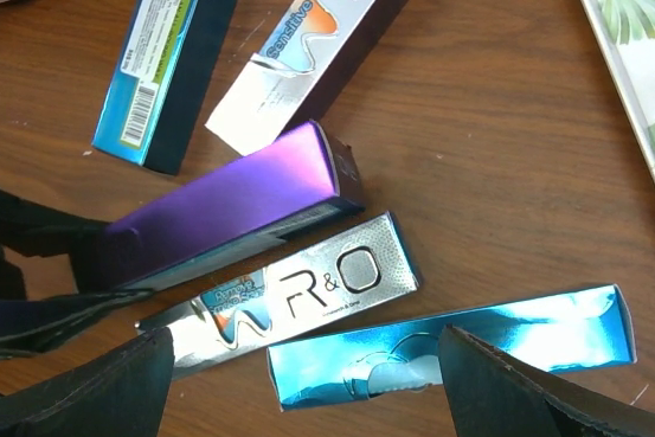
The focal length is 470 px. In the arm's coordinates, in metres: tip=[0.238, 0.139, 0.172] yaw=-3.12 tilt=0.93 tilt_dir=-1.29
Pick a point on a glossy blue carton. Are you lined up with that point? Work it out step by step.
Glossy blue carton: at (569, 331)
Where the gripper would land if lowered vertically: (388, 310)
Error right in the picture ≈ 0.097 m
Error up in the picture ≈ -0.006 m
Picture right, in the arm's axes = (cos(yaw), sin(yaw)) = (cos(-3.12), sin(-3.12)) = (-1.000, -0.022)
Picture up, in the arm's axes = (-sin(yaw), cos(yaw)) = (0.022, -1.000)
Move = error right · picture right + error up · picture up = 0.097 · (-1.000, -0.022) + (-0.006) · (0.022, -1.000) = (-0.097, 0.004) m
New position = tip + move = (0.238, 0.139) + (-0.097, 0.004) = (0.141, 0.143) m
Distance to move = √((-0.097)² + 0.004²) = 0.097 m
Lined up (within 0.02 m)? 0.097 ≥ 0.02, so no
